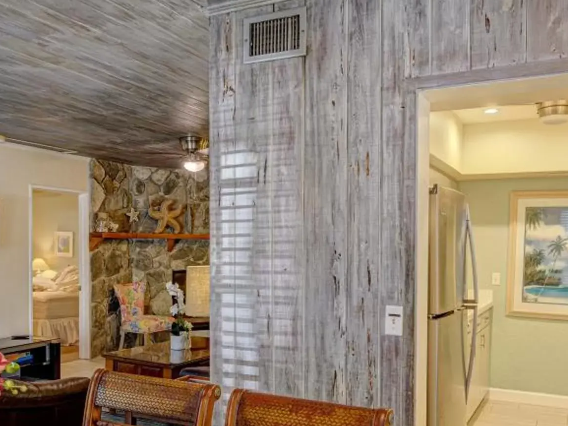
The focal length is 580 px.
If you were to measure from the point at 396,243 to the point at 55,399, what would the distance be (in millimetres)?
1998

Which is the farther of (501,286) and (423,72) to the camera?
(501,286)

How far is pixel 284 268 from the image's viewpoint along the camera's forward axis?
245 cm

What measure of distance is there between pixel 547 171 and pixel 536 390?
1.96 meters

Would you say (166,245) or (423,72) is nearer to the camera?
(423,72)

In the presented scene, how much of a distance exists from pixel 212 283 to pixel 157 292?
5.77 meters

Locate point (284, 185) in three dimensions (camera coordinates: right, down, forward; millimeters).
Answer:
(4, -100, 2479)

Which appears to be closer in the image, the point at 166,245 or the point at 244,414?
the point at 244,414

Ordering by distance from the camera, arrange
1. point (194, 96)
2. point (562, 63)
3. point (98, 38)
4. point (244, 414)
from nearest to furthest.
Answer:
point (244, 414), point (562, 63), point (98, 38), point (194, 96)

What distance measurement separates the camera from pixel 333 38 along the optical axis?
2.42 meters

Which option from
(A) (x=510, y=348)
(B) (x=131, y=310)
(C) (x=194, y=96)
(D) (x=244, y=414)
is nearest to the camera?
(D) (x=244, y=414)

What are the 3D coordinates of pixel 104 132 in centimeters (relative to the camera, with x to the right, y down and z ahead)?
(-173, -74, 574)

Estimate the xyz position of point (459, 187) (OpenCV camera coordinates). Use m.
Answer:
(1.57, -0.20, 5.26)

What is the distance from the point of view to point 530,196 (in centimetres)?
517

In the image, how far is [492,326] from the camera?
525cm

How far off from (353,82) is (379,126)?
8.3 inches

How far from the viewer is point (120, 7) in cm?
274

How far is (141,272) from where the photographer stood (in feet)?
26.1

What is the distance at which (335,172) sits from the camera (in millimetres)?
2378

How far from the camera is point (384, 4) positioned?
2334 millimetres

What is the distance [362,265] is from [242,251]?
21.9 inches

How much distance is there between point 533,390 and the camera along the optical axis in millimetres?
5086

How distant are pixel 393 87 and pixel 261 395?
51.1 inches
